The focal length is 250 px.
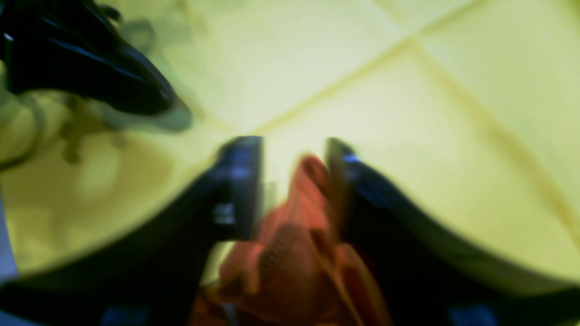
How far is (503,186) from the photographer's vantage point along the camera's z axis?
0.18m

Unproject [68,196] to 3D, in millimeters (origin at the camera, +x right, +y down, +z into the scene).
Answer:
(-178, 26, 197)

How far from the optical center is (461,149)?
7.50 inches

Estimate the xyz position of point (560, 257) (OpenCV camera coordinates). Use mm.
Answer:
(188, 66, 169)

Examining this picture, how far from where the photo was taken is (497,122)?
7.65 inches

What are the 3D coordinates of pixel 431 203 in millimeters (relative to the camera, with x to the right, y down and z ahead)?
(103, 29, 182)

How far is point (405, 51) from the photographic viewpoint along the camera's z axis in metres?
0.21

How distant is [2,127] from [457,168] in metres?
0.39

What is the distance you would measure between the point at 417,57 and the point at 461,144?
8.2 centimetres

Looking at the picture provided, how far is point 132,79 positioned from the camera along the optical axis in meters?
0.16

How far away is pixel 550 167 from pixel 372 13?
189 mm

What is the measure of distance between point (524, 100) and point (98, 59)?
1.015 feet

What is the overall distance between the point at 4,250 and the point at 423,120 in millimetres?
343

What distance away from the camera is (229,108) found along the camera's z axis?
8.19 inches

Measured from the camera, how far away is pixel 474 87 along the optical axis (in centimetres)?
20.2

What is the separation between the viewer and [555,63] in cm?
20.6

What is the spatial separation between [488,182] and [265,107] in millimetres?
180

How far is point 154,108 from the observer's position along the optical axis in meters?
0.17
